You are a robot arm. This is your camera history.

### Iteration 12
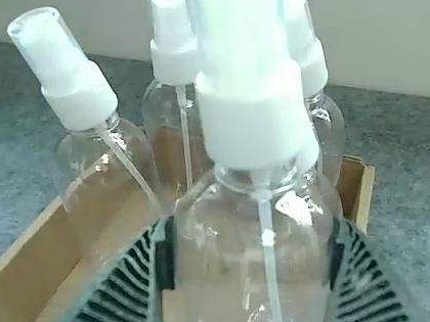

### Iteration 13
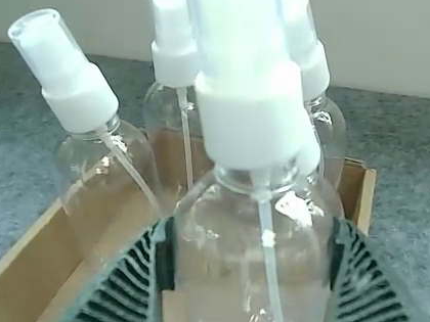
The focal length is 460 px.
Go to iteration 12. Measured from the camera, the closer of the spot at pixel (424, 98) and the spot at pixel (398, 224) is the spot at pixel (398, 224).
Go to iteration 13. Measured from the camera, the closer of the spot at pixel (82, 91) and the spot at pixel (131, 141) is the spot at pixel (82, 91).
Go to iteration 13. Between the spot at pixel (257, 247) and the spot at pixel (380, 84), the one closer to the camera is the spot at pixel (257, 247).
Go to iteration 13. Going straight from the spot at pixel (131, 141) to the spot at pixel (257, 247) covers 4 in.
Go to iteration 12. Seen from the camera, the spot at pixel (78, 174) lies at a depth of 8 in.
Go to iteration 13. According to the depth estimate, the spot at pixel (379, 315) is 3 in from the camera.
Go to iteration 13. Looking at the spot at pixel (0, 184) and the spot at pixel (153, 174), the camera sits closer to the spot at pixel (153, 174).
